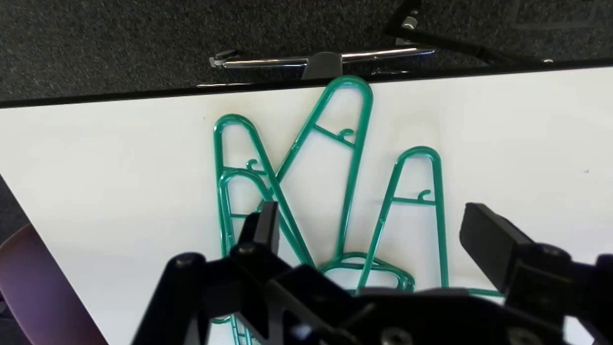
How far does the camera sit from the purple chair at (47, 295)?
From the viewpoint of this photo, the purple chair at (47, 295) is 50.7 cm away.
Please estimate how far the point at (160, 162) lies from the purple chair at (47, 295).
The straight-line distance between the point at (160, 162) and the purple chair at (47, 295) is 33.5 cm.
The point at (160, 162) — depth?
The distance between the lens and the point at (160, 162) is 37.0 cm.
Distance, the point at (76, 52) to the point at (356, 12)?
The direct distance between the point at (76, 52) and the point at (356, 12) works out to 89.5 cm.
